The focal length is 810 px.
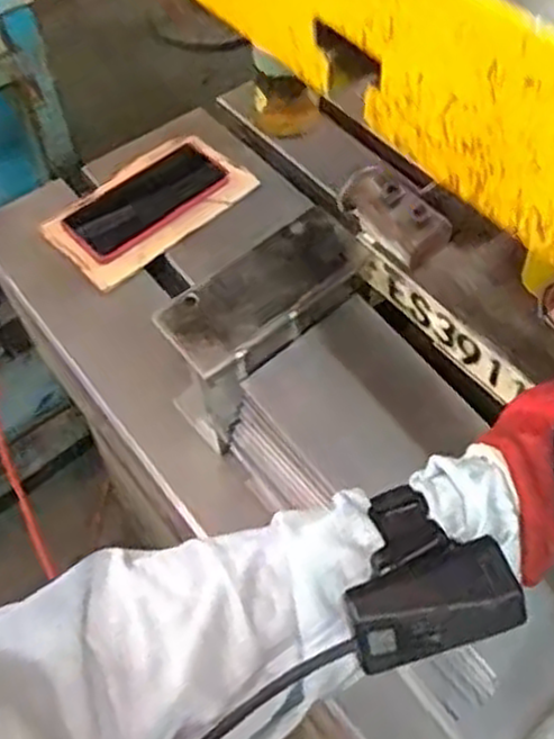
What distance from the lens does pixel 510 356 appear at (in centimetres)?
59.6

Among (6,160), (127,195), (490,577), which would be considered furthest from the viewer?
(6,160)

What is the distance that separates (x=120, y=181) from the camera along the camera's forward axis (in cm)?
87.8

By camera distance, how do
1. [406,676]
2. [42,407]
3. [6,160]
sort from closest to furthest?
[406,676] → [6,160] → [42,407]

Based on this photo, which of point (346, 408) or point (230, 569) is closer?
point (230, 569)

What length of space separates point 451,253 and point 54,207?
463 millimetres

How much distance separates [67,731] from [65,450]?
4.554 ft

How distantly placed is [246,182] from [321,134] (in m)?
0.114

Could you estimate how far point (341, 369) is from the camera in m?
0.668

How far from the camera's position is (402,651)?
0.363 meters

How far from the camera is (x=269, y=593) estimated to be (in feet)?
1.272

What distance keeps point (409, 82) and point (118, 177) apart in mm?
647

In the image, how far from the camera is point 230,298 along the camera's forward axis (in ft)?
2.078

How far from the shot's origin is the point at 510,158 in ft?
0.877

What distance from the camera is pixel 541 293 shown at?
607 millimetres

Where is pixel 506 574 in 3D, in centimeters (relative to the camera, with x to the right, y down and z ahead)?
(9.8, 8.2, 36.0)

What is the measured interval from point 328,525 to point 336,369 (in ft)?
0.924

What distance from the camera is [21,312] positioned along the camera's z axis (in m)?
0.850

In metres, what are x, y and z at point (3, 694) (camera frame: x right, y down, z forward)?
(-0.092, 0.107, 0.332)

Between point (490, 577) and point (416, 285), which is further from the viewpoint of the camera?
point (416, 285)

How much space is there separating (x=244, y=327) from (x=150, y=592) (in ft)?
0.860

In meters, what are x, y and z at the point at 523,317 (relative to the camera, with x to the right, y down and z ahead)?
(0.182, -0.038, 0.591)

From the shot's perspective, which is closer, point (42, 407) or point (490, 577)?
point (490, 577)
